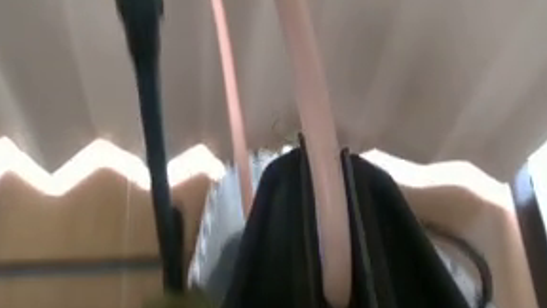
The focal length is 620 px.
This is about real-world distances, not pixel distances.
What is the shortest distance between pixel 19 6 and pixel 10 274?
0.473 meters

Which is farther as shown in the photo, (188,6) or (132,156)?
(132,156)

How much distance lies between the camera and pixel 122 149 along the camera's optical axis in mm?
1104

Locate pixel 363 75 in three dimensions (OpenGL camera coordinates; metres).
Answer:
(0.145, 0.125, -1.002)

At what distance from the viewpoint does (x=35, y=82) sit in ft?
2.939

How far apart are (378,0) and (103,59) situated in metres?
0.393

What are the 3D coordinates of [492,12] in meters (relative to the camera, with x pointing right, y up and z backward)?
(0.314, 0.202, -0.891)

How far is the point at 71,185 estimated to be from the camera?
1085 mm

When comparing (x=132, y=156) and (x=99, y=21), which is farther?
(x=132, y=156)

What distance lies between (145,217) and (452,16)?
60.8 cm

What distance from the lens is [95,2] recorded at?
778mm

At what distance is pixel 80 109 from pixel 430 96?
1.917 feet

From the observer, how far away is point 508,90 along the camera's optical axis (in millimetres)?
1069

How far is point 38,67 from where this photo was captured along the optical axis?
86.6cm

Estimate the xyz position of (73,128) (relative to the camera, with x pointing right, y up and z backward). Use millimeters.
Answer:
(-333, 41, -1027)

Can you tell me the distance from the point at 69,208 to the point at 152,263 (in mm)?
175

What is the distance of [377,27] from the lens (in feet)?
2.966

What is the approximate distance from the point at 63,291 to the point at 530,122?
0.866 m

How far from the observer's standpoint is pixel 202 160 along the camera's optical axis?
1118 mm

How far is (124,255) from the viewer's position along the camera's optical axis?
1.052 meters
